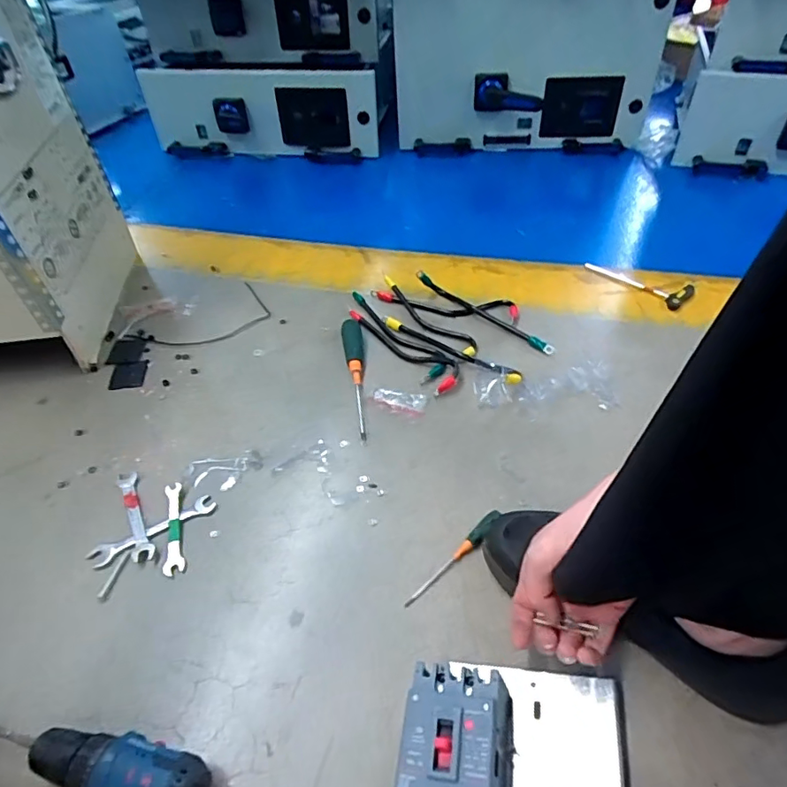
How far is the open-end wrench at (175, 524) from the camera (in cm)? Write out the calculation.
Edges: (174, 484), (174, 576)
Physical size parallel to the image plane ~ 10.8 cm
Apparent size = 576 - 484 = 92 px
Focal length ~ 530 px
Distance from the camera = focal length * physical size / apparent size = 530 * 10.8 / 92 = 62.2 cm
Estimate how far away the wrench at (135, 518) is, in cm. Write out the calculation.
Edges: (129, 474), (145, 561)
Physical size parallel to the image plane ~ 10.7 cm
Apparent size = sqrt((145 - 129)**2 + (561 - 474)**2) = 88 px
Distance from the camera = focal length * physical size / apparent size = 530 * 10.7 / 88 = 64.4 cm
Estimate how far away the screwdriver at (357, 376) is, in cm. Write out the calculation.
Edges: (343, 321), (366, 439)
Physical size parallel to the image plane ~ 17.7 cm
Apparent size = sqrt((366 - 343)**2 + (439 - 321)**2) = 120 px
Distance from the camera = focal length * physical size / apparent size = 530 * 17.7 / 120 = 78.2 cm
